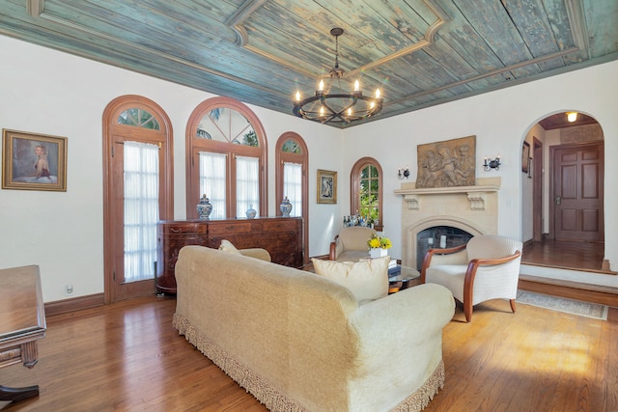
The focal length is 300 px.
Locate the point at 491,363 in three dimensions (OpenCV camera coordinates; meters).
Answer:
(1.47, 1.26, 2.40)

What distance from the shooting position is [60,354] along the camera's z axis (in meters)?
2.55

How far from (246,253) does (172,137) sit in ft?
7.34

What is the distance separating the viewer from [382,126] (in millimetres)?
6215

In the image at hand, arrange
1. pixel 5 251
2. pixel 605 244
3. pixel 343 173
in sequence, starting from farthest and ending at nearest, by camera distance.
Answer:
pixel 343 173, pixel 605 244, pixel 5 251

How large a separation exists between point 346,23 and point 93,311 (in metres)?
4.32

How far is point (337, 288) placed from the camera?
1.50 meters

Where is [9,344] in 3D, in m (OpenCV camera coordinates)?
(-1.11, 0.51, 1.11)

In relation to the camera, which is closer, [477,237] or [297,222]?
[477,237]

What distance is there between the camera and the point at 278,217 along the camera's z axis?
488 centimetres

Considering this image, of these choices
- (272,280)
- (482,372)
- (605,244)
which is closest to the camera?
(272,280)

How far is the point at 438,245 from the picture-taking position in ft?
18.5

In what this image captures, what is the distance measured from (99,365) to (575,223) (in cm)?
886

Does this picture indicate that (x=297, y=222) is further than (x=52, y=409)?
Yes

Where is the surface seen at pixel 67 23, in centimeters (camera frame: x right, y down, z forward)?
(-242, -183, 300)

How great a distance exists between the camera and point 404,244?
5.84 meters

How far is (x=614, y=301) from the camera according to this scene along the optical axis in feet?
12.0

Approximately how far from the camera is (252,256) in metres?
3.38

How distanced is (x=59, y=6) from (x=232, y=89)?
224 cm

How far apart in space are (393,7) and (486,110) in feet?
9.60

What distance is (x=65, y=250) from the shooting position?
354cm

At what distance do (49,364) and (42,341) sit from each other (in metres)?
0.59
